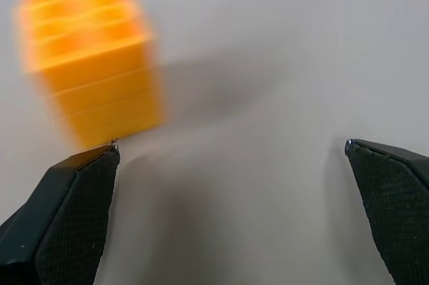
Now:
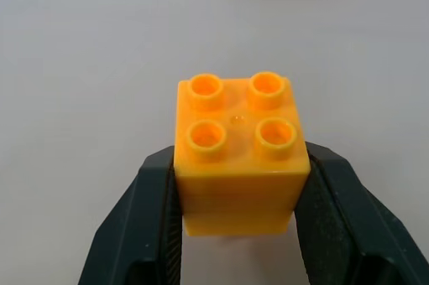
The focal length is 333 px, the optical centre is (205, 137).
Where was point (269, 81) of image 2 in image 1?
moved
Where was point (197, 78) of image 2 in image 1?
moved
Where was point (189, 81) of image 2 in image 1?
moved
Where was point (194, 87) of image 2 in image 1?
moved
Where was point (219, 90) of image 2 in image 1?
moved
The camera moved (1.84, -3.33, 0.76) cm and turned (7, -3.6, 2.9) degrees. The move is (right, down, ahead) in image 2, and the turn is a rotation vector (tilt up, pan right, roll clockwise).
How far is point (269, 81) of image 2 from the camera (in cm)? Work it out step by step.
In image 1: it moved, so can't triangulate
Depth by eye ≈ 8.9 cm
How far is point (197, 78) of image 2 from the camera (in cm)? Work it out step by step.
In image 1: it moved, so can't triangulate
Depth by eye ≈ 8.9 cm
